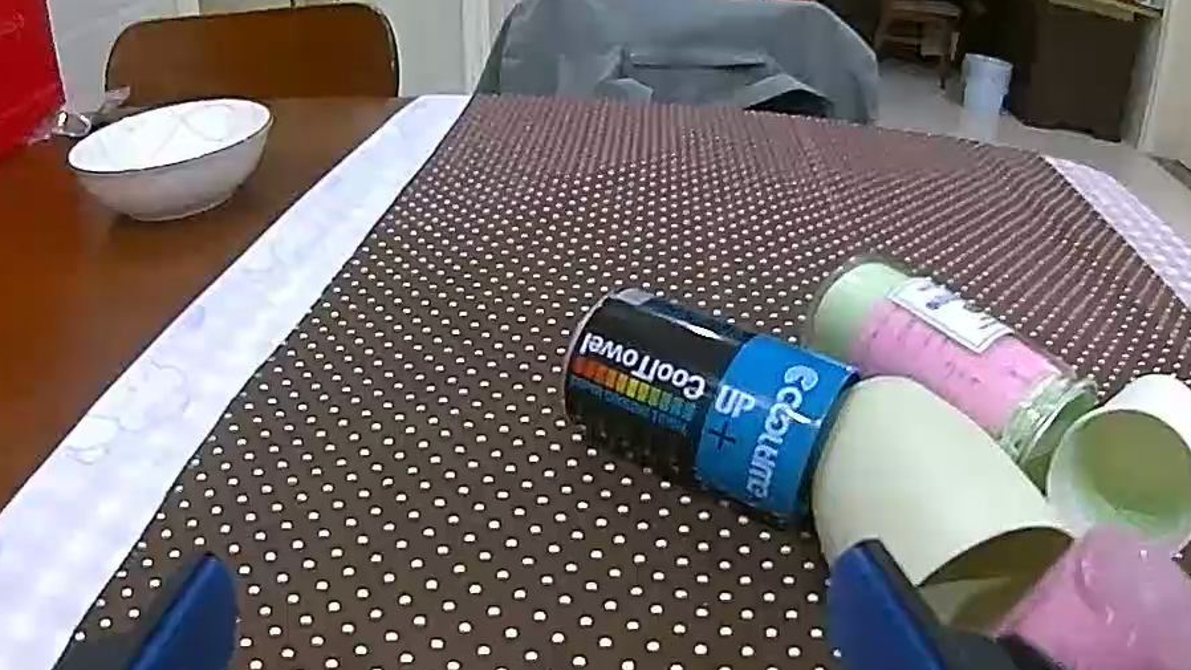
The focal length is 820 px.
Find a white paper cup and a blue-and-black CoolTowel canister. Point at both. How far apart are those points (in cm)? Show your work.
White paper cup: at (1130, 462), depth ≈ 27.5 cm
Blue-and-black CoolTowel canister: at (718, 407), depth ≈ 29.5 cm
Difference across the image ≈ 18.7 cm
Depth difference = 29.5 − 27.5 = 2.0 cm
Total distance = √(difference across the image² + depth difference²) = √(18.7² + 2.0²) = 18.8 cm
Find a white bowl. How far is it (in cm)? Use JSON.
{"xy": [135, 174], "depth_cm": 53.4}
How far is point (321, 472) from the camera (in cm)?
34.2
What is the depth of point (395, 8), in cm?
232.4
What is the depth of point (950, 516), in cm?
21.8
